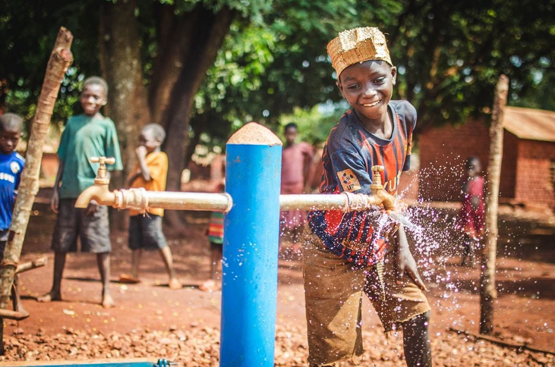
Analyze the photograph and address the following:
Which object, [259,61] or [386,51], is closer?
[386,51]

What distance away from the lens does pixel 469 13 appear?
488 inches

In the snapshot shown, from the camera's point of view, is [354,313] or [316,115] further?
[316,115]

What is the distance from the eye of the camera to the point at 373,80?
8.87ft

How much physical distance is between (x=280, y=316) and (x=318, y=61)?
10.6 m

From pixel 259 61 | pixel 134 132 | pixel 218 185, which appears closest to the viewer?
pixel 218 185

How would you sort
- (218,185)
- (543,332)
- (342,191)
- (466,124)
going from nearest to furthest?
(342,191) → (543,332) → (218,185) → (466,124)

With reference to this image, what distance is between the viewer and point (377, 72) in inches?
106

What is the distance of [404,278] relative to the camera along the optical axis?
2.80 metres

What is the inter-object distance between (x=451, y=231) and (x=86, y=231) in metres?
3.05

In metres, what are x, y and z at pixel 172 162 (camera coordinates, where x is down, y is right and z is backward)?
(-0.36, -1.79, -9.57)

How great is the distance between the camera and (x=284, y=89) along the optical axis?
14.9 m

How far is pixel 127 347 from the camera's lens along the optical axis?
3.81m

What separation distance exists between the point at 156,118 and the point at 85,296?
180 inches

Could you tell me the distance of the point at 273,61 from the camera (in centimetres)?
1501

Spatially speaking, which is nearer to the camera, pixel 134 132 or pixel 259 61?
pixel 134 132

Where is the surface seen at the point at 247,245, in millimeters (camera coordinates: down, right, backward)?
(221, -107, -1998)

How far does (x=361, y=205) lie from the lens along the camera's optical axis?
227cm

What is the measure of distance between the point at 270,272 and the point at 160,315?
3.00m

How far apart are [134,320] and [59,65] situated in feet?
6.93

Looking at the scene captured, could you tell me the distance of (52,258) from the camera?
7.29 m

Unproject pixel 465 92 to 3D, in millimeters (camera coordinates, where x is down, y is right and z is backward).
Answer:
(-2240, 4633, -13812)

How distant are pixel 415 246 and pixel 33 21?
782 cm
